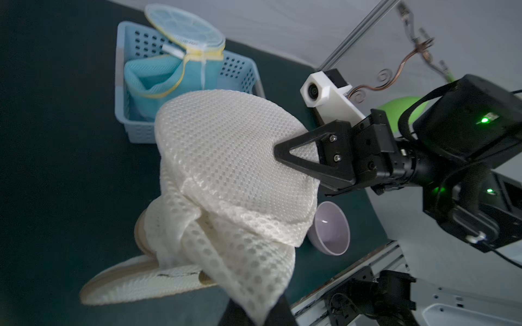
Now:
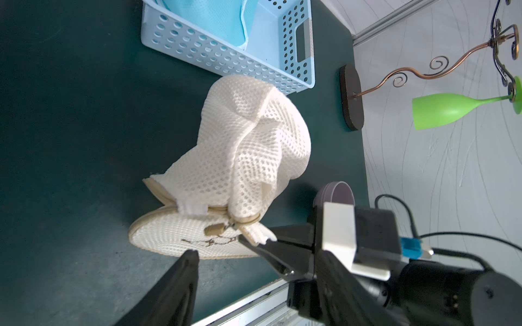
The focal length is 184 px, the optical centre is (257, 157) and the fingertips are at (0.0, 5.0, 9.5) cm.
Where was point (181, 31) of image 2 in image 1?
[152, 129]
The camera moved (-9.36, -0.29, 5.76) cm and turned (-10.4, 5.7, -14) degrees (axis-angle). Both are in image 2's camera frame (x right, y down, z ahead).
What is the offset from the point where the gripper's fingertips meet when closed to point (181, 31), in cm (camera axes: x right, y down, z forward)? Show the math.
Match in image 1: (152, 129)
Lens distortion: small
Without the rotation = (152, 129) rotated by (10.4, -5.7, 14) degrees = (135, 60)
Shift in x = 135 − 181 = -46 px
Pixels from centre = 135 − 257 = -122 px
Depth = (focal length × move right − pixels from centre × move ahead) ÷ shift = (184 × (-9.36) − (-122) × 5.76) ÷ (-46) = (-1722.24 − (-702.72)) ÷ (-46) = -1019.52 ÷ (-46) = 22.2 cm
Right of the camera ≈ -9.3 cm
Down from the camera ≈ -14.3 cm
Offset = (right, down, depth) − fingertips = (-9.3, -14.3, 22.2) − (0.0, 5.0, 9.5) = (-9.3, -19.3, 12.7) cm
Would closing now pinch that exact spot? no
